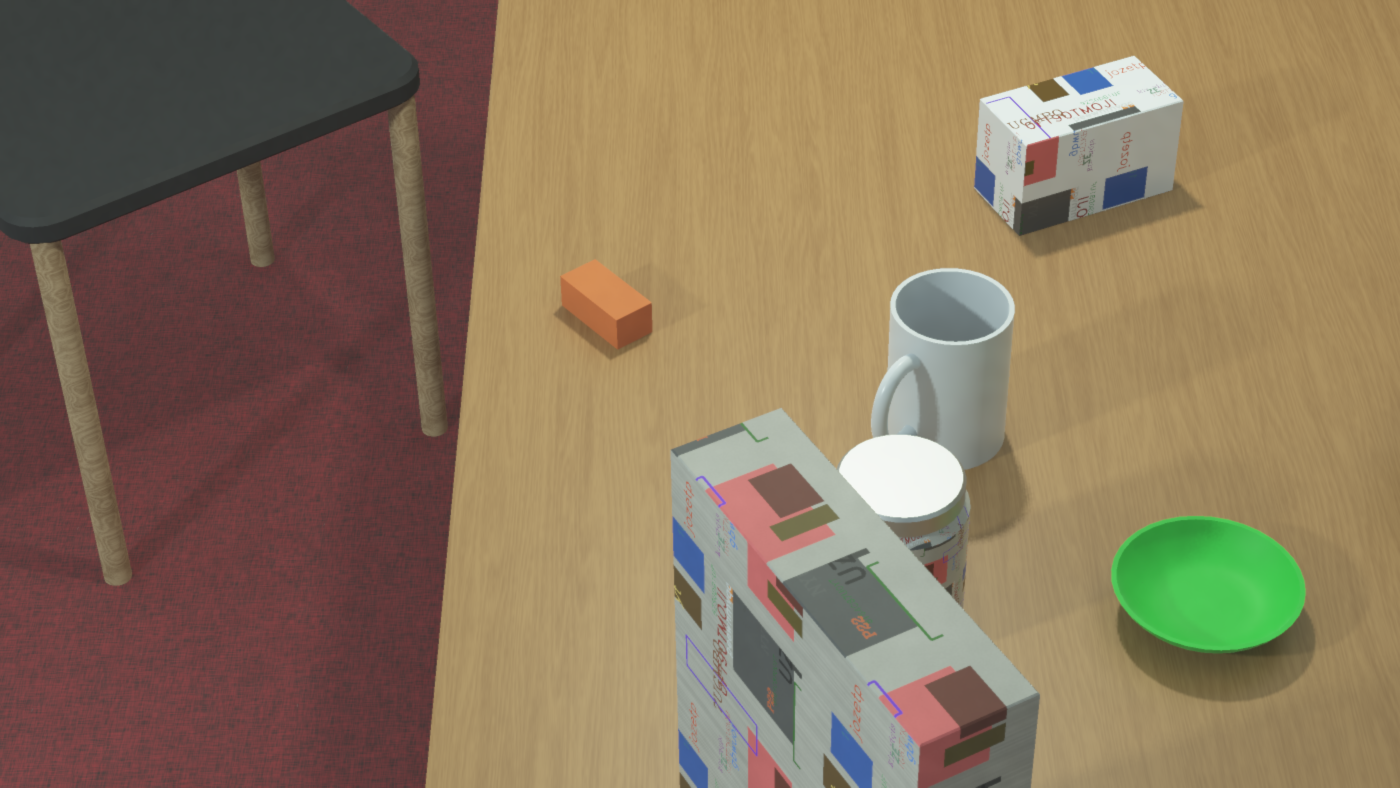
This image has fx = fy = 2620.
Pick the farther one: the spot at pixel (468, 297) or the box seen at (1077, 144). Answer: The spot at pixel (468, 297).
i need the depth for the mug seen at (946, 373) Answer: ~1.56 m.
Estimate the camera's range to the spot at pixel (848, 618). Answer: ~1.06 m.
Tell me how far into the scene the bowl seen at (1208, 584) sits, measured from the camera. Answer: ~1.52 m.
Please tell me the depth of the block seen at (606, 304) as seen from the camera. Answer: ~1.70 m.
Work out how far the mug seen at (946, 373) is from the block seen at (606, 304). Answer: ~0.25 m.
How far from the bowl seen at (1208, 584) is the box seen at (1077, 144)? Answer: ~0.37 m.
